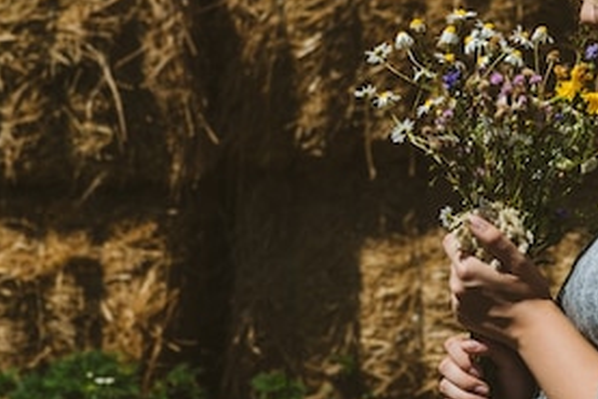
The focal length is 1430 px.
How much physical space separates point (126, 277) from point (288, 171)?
588 mm

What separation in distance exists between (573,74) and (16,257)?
261cm

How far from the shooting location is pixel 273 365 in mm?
4444

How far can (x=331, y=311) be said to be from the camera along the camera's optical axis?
4.39m

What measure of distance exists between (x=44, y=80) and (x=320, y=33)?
2.70ft

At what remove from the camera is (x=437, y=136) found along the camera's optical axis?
210cm

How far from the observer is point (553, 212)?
6.98 ft

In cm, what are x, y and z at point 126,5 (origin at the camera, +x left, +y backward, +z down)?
(51, -418, -57)

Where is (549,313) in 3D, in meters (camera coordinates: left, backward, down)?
(-0.33, -1.90, 0.15)

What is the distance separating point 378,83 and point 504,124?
6.97ft

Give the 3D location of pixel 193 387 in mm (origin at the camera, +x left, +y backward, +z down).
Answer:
(313, -4279, 558)

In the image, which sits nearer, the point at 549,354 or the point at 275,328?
the point at 549,354

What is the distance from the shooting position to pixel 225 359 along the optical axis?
4508mm

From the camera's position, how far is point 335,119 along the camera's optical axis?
4235mm

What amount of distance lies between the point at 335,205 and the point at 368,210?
0.34 feet

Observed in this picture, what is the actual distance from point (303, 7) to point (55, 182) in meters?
0.93

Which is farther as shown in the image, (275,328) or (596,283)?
(275,328)

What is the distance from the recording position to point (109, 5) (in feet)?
13.6

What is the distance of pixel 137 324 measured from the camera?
14.2 ft

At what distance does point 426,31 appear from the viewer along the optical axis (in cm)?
408

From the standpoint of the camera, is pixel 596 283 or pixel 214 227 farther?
pixel 214 227
